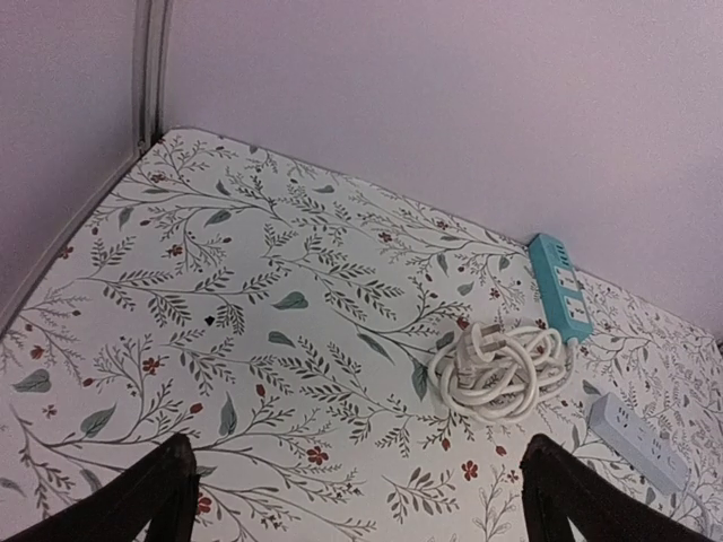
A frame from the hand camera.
[request] Where along the depth axis is pixel (532, 298), counting from the camera in cm?
[reply] 44.5
[request] Which object lies further away from the lens, pixel (401, 108) or pixel (445, 473)?
[reply] pixel (401, 108)
[request] Between pixel (62, 54) and pixel (98, 79), what's closest to the camera?
[reply] pixel (62, 54)
[request] Pixel (183, 34): less than 55 centimetres from camera? (yes/no)
[reply] Yes.
